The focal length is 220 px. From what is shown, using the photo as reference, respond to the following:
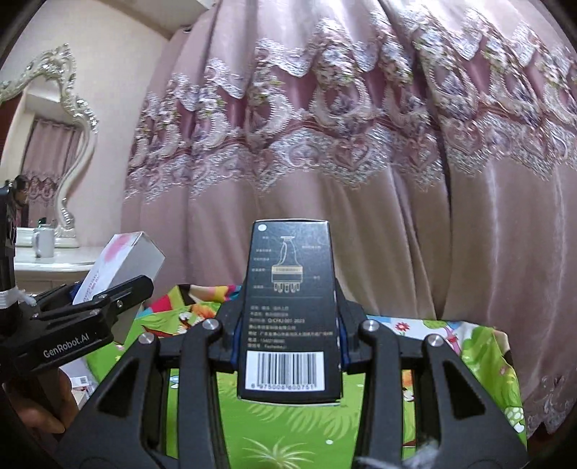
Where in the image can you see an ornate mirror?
(58,144)

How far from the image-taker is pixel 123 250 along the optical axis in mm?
136

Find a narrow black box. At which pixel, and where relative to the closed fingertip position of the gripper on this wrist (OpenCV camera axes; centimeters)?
[290, 310], offset (-0.2, -0.2, -4.4)

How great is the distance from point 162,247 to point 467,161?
3.535 ft

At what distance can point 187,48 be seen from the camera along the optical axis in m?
0.81

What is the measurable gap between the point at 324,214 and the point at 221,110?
58.2cm

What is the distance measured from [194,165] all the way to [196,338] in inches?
31.38

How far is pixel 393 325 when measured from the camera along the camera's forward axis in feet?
1.89

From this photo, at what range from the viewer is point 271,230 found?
0.360 feet

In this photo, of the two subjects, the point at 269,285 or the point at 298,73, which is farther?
the point at 298,73

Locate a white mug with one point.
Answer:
(44, 242)

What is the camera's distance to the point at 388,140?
0.59 metres

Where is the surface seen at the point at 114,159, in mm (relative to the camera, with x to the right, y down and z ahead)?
(-918, -339, 835)

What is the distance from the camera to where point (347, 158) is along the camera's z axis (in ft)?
1.94

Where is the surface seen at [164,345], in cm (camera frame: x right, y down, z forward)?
(-5.0, 4.7, 6.7)

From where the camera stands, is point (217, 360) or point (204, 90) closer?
point (217, 360)

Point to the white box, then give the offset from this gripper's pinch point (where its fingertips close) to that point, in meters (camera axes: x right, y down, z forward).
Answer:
(122, 263), offset (-0.125, -0.009, -0.004)

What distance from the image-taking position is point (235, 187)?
31.68 inches

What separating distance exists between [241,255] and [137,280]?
70.1cm

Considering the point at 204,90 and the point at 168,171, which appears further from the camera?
the point at 168,171

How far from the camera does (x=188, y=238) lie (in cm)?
78.7
